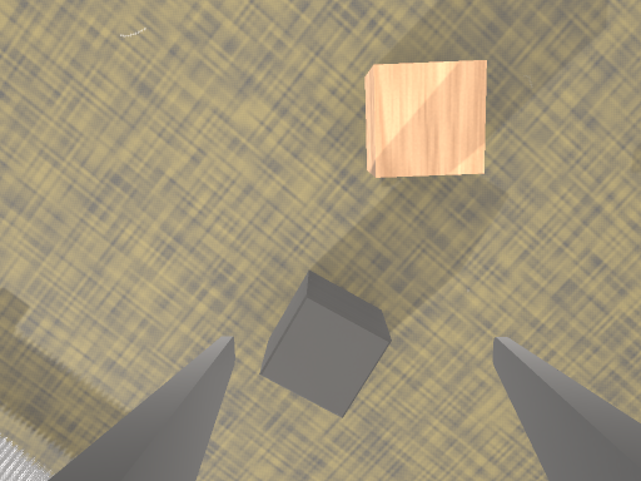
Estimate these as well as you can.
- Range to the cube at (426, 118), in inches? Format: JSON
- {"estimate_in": 5.8}
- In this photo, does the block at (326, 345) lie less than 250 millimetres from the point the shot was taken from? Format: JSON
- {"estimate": true}
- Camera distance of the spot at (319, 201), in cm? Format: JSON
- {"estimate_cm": 18.4}
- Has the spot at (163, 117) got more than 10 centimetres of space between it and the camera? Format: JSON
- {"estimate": true}
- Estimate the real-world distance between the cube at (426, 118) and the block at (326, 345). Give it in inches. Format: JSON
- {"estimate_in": 2.9}
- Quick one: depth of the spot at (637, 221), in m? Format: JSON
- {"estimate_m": 0.184}
